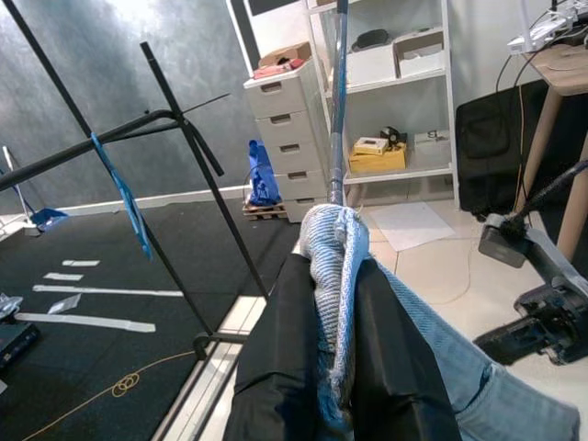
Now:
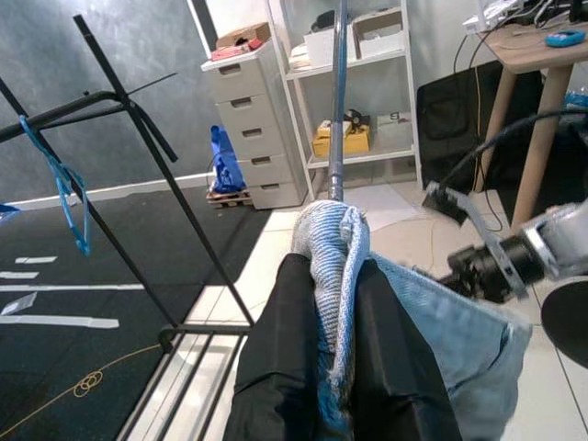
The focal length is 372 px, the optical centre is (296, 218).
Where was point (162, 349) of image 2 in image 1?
[196, 356]
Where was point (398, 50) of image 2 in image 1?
[438, 69]
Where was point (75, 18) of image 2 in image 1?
[142, 45]
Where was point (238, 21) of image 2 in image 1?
[280, 41]
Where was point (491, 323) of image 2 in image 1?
moved
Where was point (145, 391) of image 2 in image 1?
[179, 396]
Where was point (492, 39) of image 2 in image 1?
[539, 60]
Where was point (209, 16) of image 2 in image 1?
[252, 37]
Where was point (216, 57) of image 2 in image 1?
[258, 75]
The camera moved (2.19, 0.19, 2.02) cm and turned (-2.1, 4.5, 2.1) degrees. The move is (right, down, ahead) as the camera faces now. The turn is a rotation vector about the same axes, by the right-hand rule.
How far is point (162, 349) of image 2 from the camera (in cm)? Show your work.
In image 1: (196, 356)
Lens distortion: small
With the camera's turn undone = (196, 356) rotated by (2.1, -4.5, -2.1) degrees = (170, 348)
Shift in x = 170 - 162 = 8 px, too small to triangulate
Depth ~ 122.0 cm
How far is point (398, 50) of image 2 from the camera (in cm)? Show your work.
In image 1: (438, 69)
Lens distortion: small
With the camera's turn undone = (438, 69) rotated by (2.1, -4.5, -2.1) degrees = (402, 52)
Shift in x = 402 - 398 = 4 px, too small to triangulate
Depth ~ 139.3 cm
